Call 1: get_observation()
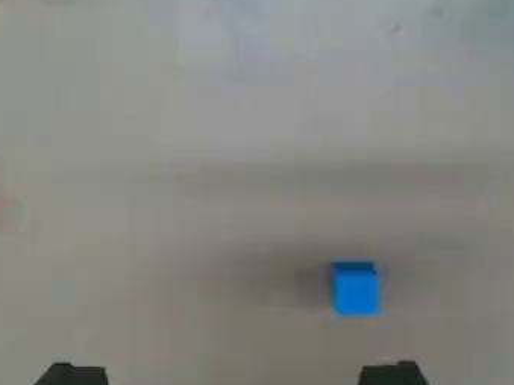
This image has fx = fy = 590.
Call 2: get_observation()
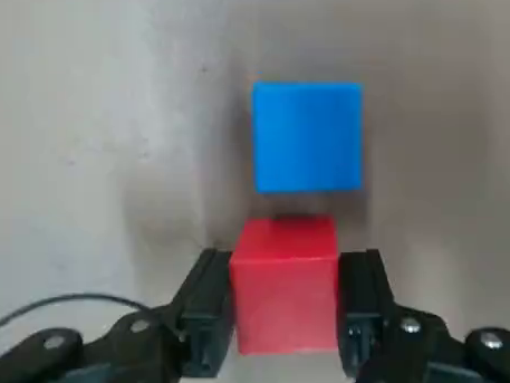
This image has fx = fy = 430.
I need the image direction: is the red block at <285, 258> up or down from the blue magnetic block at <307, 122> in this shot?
down

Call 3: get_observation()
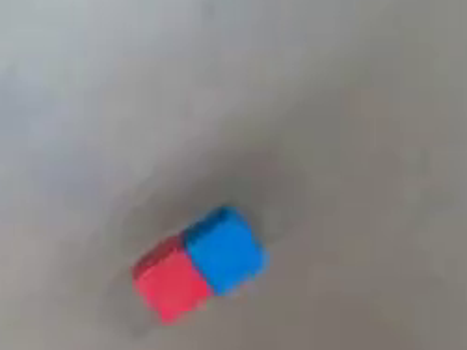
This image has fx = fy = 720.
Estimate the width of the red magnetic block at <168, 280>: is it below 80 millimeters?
yep

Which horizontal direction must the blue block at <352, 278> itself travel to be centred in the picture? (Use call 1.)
left

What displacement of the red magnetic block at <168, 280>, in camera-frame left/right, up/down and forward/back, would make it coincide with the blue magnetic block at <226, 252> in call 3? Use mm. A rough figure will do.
33 right / 16 up / 3 back

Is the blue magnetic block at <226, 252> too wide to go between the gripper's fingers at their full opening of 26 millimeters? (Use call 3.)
yep

